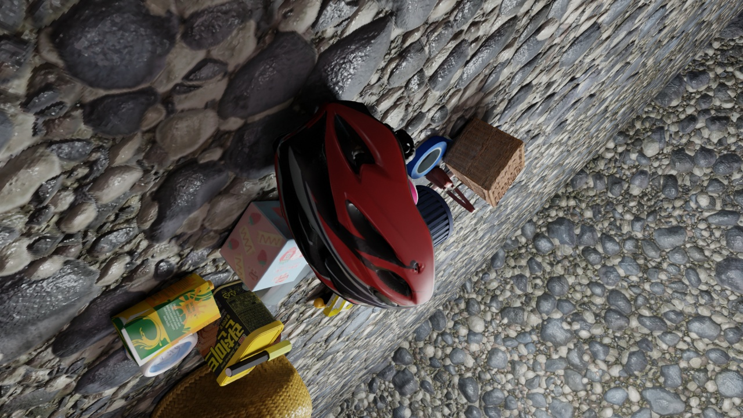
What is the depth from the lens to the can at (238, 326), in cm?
83.0
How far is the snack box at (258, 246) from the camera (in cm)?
72.3
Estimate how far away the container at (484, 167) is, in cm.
108.3
